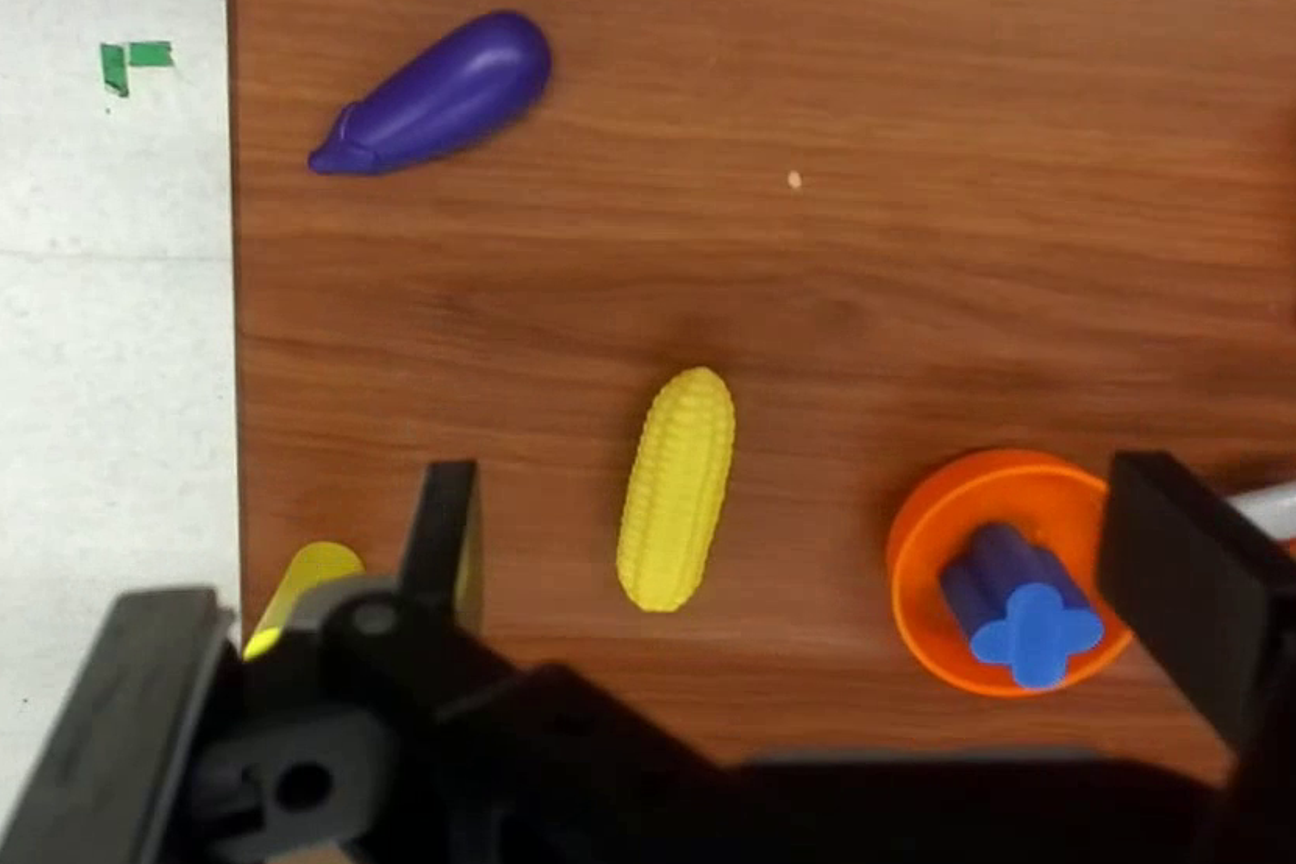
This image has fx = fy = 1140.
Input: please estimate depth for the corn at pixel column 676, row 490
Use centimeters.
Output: 39.0 cm.
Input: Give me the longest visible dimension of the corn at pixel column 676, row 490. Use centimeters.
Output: 8.9 cm.
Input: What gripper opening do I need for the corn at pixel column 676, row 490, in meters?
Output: 0.034 m.
